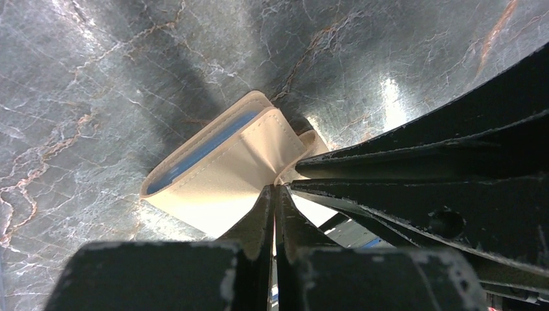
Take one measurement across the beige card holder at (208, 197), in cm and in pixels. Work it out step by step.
Physical size ≈ 7.4 cm
Opposite edges: (173, 215), (288, 124)
Size in the image = √((288 - 173)² + (215 - 124)²) = 147 px
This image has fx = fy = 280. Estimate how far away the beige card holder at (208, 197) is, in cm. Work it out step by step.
Distance from the camera = focal length × physical size / size in the image = 280 × 7.4 / 147 = 14.1 cm
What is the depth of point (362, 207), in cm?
10.4
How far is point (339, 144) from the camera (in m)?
0.173
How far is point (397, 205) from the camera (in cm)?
9.2
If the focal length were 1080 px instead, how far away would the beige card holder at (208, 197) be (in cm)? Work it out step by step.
Distance from the camera = focal length × physical size / size in the image = 1080 × 7.4 / 147 = 54.4 cm
